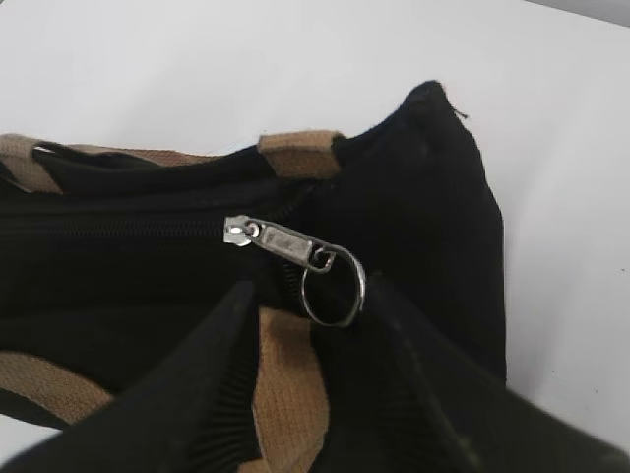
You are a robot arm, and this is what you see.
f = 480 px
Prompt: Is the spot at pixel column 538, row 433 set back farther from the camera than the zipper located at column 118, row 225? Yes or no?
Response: no

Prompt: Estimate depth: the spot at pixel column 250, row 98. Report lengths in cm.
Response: Somewhere near 38.8 centimetres.

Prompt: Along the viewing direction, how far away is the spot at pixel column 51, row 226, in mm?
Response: Maybe 146 millimetres.

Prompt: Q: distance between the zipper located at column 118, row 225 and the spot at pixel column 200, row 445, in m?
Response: That's roughly 0.093 metres.

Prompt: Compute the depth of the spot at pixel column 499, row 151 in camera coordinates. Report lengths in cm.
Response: Roughly 30.7 centimetres from the viewpoint.

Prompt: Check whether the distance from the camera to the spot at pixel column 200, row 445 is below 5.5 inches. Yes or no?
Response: yes

